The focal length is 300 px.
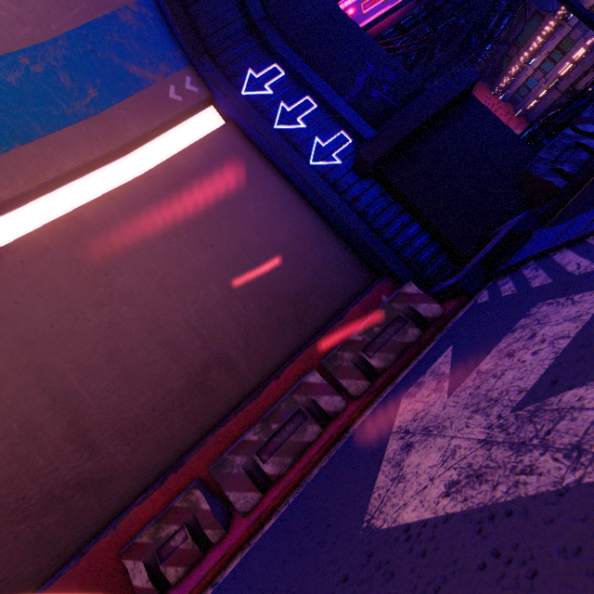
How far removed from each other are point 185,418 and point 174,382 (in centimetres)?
80

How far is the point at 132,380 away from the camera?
6.52 metres

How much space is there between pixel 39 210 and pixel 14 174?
89 centimetres

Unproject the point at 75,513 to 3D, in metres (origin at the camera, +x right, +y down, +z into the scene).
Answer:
(-4.14, 4.05, 5.55)

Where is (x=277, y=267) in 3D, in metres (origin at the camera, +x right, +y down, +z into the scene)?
(-0.50, -0.77, 7.84)

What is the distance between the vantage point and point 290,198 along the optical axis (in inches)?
330

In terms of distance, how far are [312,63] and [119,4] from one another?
5008 mm

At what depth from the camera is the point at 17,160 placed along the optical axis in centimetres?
694

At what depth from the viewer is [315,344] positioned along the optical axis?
6879 millimetres

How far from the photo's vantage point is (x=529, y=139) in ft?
48.2

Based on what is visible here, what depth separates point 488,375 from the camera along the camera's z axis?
3.20 m

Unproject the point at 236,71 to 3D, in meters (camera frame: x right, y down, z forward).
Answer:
(-1.73, -6.44, 8.46)

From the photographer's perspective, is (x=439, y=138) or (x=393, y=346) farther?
(x=439, y=138)

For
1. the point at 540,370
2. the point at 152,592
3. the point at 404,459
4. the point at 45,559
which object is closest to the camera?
the point at 540,370

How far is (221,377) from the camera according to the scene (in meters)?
6.87

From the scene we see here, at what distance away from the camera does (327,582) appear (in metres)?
2.46

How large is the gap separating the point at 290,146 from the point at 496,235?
551 centimetres

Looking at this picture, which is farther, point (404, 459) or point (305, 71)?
point (305, 71)

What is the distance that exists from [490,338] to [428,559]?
2.78 meters

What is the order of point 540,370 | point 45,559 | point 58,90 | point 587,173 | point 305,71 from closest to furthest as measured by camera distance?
point 540,370, point 45,559, point 587,173, point 58,90, point 305,71

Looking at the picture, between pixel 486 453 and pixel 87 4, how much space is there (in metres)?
11.1

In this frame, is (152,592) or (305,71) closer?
(152,592)

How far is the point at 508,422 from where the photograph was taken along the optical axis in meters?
2.43
